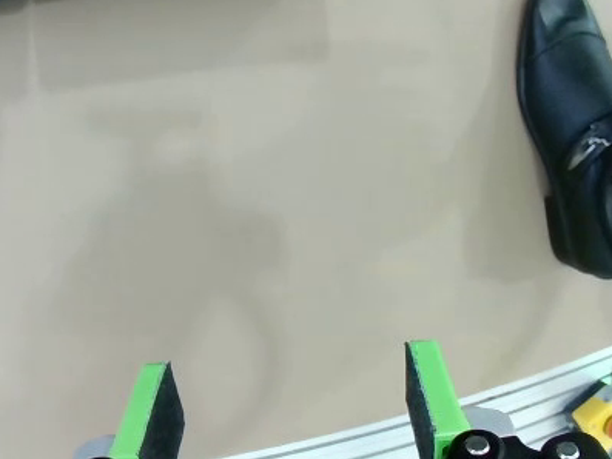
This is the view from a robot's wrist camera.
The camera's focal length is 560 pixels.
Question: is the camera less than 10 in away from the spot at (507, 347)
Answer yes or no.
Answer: no

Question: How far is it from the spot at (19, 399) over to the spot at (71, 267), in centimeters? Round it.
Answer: Just about 12 cm.

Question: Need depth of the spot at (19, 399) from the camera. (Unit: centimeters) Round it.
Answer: It's roughly 39 cm from the lens.

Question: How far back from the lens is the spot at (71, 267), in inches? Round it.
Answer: The camera is 15 in from the spot at (71, 267).

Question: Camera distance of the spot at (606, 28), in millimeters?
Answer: I'd say 482 mm.

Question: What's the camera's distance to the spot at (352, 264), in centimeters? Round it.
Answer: The depth is 44 cm.

